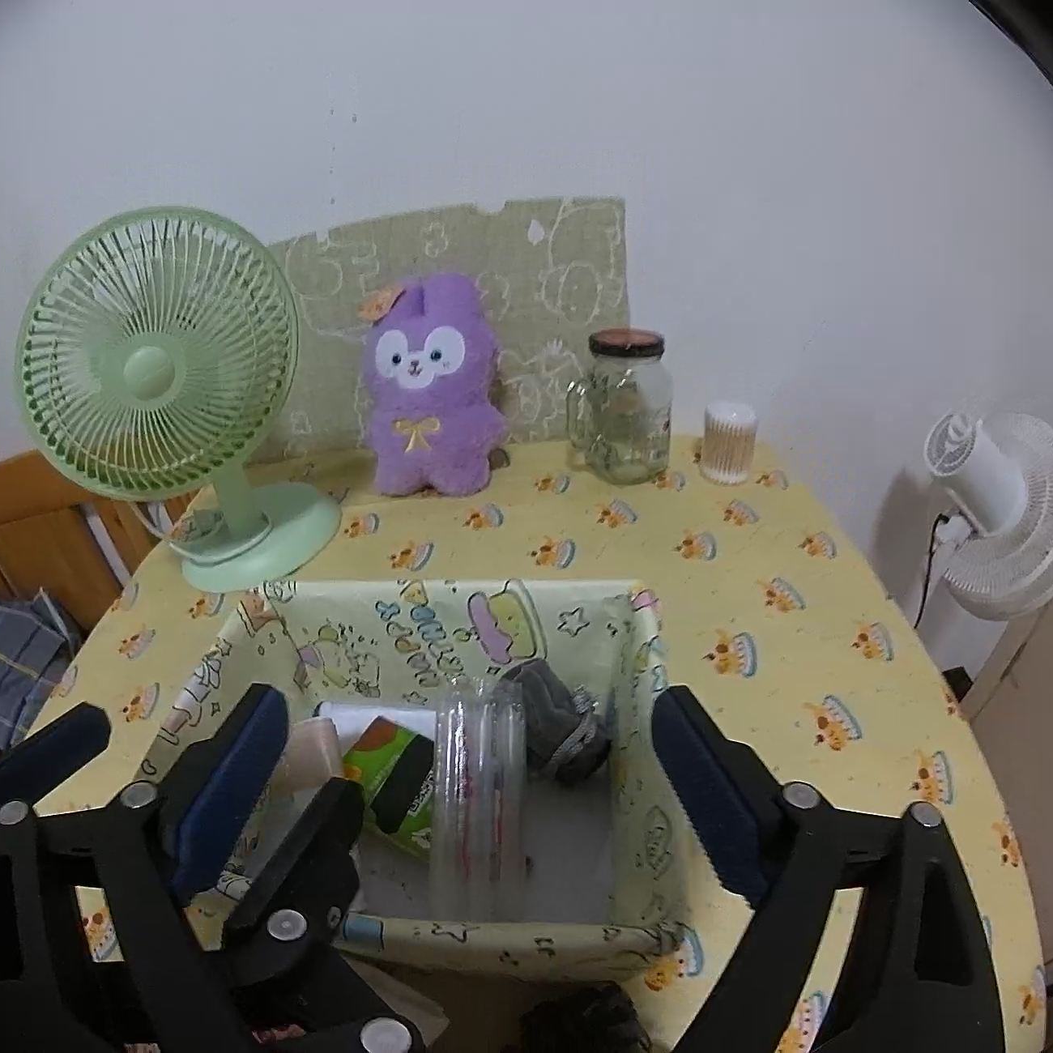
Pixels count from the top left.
How wide should I open the fingers to get around the purple plush bunny seen at column 429, row 352? [cm] A rough figure will do. Don't use digits.
Answer: Twelve centimetres.
Find the depth of the purple plush bunny seen at column 429, row 352. [cm] A rough figure will do. Don't use digits.
Answer: Forty-four centimetres.
